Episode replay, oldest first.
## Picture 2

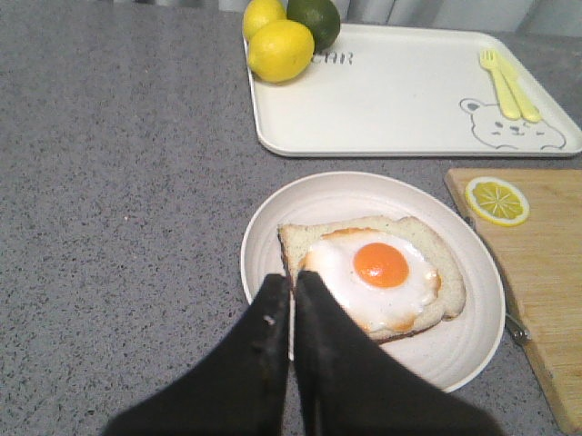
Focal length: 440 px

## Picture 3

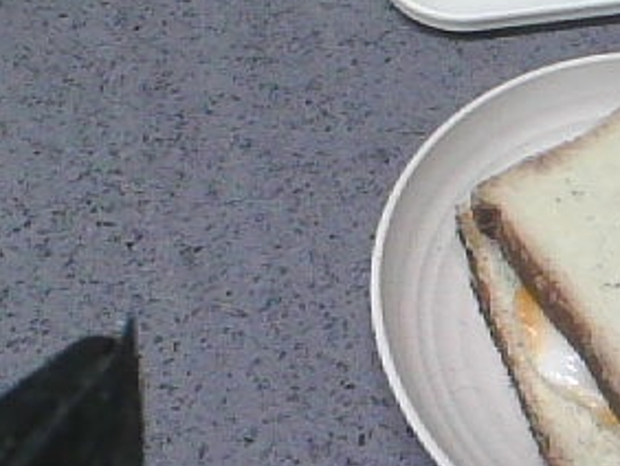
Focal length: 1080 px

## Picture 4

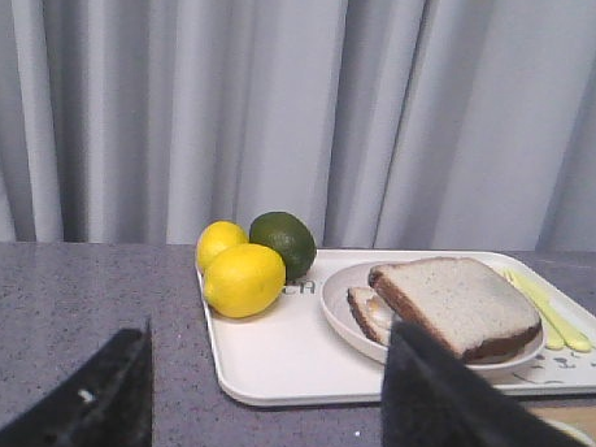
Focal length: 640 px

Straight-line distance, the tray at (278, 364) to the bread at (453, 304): 157 millimeters.
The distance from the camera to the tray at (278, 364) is 517 millimeters.
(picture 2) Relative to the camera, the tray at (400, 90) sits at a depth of 546 millimeters.
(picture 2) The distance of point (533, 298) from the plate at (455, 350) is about 81 millimeters.
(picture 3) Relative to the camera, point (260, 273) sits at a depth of 364 millimeters.
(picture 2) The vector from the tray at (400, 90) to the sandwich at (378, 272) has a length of 293 millimeters.
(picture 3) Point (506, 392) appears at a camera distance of 327 millimeters.
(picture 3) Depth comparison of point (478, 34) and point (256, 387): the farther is point (478, 34).
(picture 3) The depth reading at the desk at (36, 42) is 439 millimeters.
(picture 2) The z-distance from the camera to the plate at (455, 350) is 322 millimeters.
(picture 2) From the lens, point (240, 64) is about 542 millimeters away.
